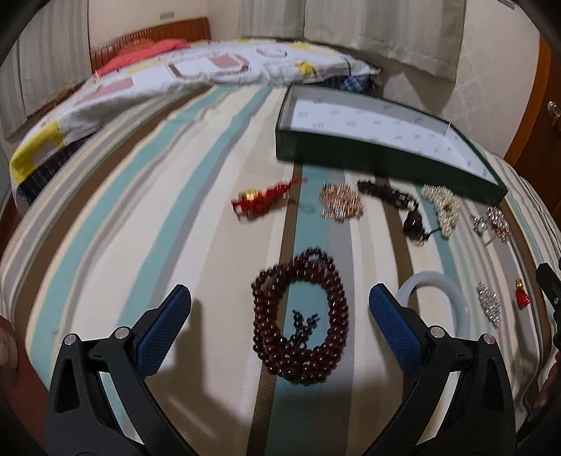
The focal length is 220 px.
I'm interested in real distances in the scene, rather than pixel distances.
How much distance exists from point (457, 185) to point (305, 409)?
10.33 inches

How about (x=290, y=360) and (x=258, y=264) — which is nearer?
(x=290, y=360)

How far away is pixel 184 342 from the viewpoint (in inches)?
3.89

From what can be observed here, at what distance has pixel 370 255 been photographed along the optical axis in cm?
14.1

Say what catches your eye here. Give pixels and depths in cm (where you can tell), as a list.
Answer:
- dark red bead bracelet (301, 315)
- white bangle (452, 298)
- shallow dark green tray (382, 158): 18.4 cm
- rhinestone clip (489, 303)
- red tassel charm (263, 203): 15.8 cm

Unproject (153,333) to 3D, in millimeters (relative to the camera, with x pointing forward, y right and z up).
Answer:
(68, -51, -43)

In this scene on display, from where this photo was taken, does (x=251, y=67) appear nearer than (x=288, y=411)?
No

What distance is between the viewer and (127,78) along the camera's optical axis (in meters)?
0.418

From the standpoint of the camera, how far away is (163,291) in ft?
0.383

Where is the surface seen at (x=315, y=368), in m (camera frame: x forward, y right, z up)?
(0.090, 0.017, -0.071)

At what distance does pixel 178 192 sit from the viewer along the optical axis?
0.564ft

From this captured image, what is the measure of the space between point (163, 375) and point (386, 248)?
0.552 ft

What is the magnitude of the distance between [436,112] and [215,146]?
0.984 metres

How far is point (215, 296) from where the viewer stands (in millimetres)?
118

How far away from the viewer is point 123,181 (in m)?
0.182

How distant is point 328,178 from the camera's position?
192 millimetres

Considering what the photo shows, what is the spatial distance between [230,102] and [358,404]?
1.325 ft
